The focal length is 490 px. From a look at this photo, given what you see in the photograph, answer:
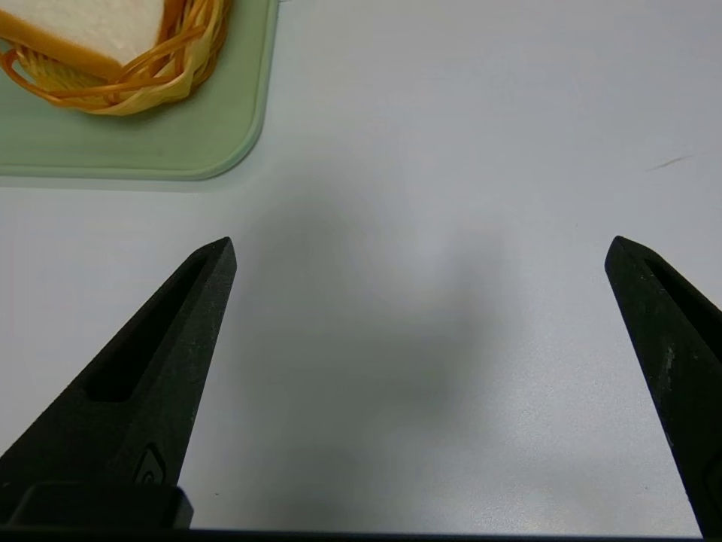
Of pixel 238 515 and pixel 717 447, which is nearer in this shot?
pixel 717 447

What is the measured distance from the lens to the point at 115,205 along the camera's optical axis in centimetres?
25.0

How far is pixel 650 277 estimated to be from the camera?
0.095 metres

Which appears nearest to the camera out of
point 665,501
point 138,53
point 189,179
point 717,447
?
point 717,447

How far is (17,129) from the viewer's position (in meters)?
0.264

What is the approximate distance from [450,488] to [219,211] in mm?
166

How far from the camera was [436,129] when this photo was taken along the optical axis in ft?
0.777

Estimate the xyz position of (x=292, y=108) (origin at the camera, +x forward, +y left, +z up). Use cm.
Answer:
(24.9, 3.4, 8.2)

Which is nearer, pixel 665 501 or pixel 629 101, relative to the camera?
pixel 665 501

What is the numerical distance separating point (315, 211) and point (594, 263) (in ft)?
0.428

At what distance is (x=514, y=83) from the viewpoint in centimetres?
23.7

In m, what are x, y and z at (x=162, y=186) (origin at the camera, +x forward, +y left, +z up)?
(0.249, 0.100, 0.043)

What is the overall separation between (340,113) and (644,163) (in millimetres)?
146

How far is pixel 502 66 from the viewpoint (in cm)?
24.0

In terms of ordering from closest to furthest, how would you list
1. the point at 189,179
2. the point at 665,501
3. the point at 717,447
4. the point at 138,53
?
the point at 717,447, the point at 665,501, the point at 138,53, the point at 189,179

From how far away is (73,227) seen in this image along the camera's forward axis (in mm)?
250

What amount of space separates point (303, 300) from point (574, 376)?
12.4 cm

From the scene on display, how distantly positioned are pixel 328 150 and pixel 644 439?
7.52 inches

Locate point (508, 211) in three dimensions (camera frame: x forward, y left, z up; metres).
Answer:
(0.224, -0.068, 0.027)

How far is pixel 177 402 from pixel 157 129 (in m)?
0.207

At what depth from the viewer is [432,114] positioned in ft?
0.784

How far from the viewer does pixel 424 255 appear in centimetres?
22.5

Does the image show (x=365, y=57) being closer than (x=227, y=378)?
No
